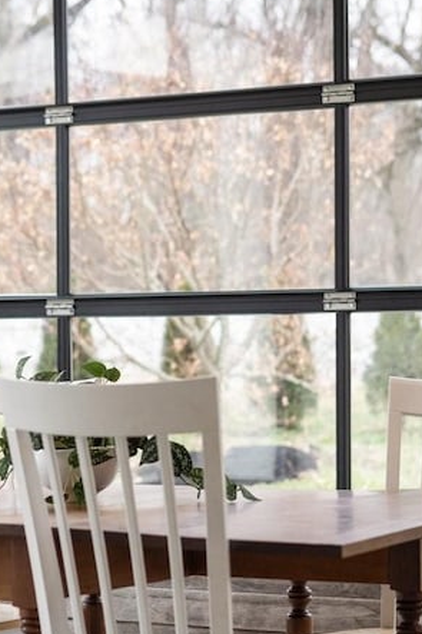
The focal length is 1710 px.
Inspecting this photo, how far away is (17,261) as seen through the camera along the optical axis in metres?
5.53

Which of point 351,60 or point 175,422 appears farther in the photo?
point 351,60

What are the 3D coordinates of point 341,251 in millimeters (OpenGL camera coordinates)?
(379, 192, -4984)

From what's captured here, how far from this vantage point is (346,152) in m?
4.99

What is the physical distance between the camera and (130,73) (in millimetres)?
5331

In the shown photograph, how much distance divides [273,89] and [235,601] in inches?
60.1

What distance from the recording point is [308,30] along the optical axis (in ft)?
16.6

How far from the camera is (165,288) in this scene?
17.4ft

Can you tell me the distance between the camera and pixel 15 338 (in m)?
5.54

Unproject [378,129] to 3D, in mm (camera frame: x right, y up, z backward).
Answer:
(485, 544, -4959)

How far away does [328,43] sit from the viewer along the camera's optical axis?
5.02 metres

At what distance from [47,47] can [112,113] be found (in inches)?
13.4

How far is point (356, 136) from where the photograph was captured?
4989mm

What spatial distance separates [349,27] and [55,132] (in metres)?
1.04

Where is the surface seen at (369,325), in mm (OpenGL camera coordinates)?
(462, -25, -4984)

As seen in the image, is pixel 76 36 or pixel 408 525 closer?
pixel 408 525

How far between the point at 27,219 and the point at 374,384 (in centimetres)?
130

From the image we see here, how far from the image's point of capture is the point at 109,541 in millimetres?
2913

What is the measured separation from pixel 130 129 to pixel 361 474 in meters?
1.30

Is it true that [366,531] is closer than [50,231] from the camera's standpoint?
Yes

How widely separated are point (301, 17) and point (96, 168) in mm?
814
